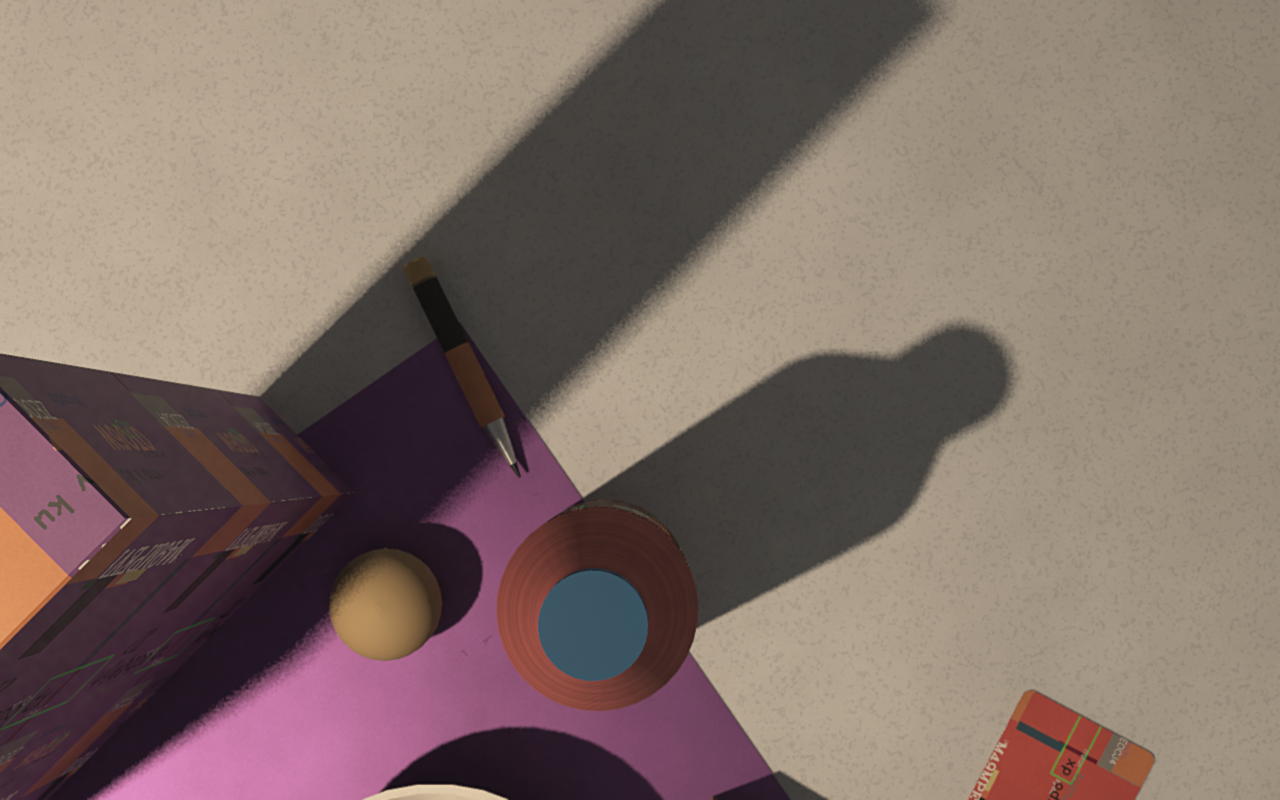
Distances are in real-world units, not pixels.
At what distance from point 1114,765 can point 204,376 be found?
1.198 ft

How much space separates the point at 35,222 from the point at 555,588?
0.295 metres

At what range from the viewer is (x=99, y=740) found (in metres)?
0.646

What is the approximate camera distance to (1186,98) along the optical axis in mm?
675

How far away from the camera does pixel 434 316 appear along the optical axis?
662 mm

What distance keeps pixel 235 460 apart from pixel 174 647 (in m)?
0.111

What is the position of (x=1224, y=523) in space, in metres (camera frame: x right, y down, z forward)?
(0.216, 0.046, 0.670)

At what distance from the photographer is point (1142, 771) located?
66.6cm

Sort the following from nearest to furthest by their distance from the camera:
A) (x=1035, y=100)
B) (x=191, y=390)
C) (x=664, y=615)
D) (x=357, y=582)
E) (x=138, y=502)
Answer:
(x=138, y=502) → (x=664, y=615) → (x=191, y=390) → (x=357, y=582) → (x=1035, y=100)

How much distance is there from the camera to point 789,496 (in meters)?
0.670

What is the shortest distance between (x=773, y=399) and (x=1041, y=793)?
175mm

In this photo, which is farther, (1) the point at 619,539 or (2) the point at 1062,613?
(2) the point at 1062,613

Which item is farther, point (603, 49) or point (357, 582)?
point (603, 49)

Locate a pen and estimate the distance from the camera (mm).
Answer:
[460,356], 661 mm

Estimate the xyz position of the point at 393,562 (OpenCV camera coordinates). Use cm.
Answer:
(-8.7, 5.7, 63.7)

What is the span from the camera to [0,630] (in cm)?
37.3

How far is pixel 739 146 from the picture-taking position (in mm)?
674

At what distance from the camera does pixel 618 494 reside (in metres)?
0.670
